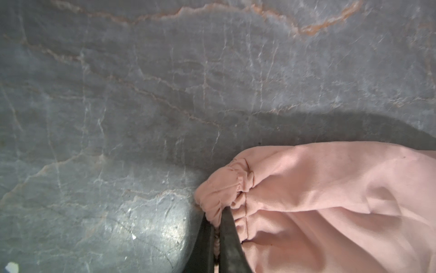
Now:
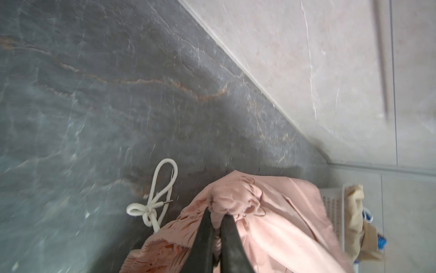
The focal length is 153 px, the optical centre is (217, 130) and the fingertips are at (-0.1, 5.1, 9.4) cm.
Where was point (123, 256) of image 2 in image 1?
out of view
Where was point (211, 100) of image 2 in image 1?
[327, 31]
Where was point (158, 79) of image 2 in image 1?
[218, 1]
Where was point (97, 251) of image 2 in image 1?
out of view
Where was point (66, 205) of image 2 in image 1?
[106, 224]
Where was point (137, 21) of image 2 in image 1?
out of view
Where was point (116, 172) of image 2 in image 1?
[163, 179]
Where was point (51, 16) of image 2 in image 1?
out of view
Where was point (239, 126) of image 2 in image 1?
[384, 82]
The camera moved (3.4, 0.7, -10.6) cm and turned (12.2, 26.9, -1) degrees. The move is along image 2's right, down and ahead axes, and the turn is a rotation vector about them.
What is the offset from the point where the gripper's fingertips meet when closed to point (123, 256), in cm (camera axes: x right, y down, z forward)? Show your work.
In image 1: out of view, so can't triangulate
Depth ~ 18.1 cm
Right of the camera ~ -11.2 cm
Down from the camera ~ 14.0 cm
From the fingertips = (right, down, depth) - fingertips = (-11.2, 14.0, 18.1) - (-0.1, 5.1, 9.4) = (-11.1, 8.9, 8.7) cm
Would closing now pinch that exact spot? no
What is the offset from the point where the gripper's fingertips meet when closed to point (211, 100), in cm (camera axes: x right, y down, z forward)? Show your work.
In image 1: (327, 31)
Lens distortion: small
Without the rotation = (327, 31) rotated by (-12.2, -26.9, 1) degrees = (237, 85)
Parallax in x = 237 - 211 = 26 px
Pixels from centre = 237 - 217 = 20 px
Depth = (focal length * move right - pixels from centre * move ahead) / parallax = (153 * 3.4 - 20 * (-10.6)) / 26 = (520.2 - (-212)) / 26 = 732.2 / 26 = 28.2 cm
Right of the camera ~ -1.1 cm
Down from the camera ~ -5.3 cm
From the fingertips = (right, down, depth) - fingertips = (-1.1, -5.3, 28.2) - (-0.1, 5.1, 9.4) = (-1.0, -10.4, 18.8) cm
Would closing now pinch that exact spot? no
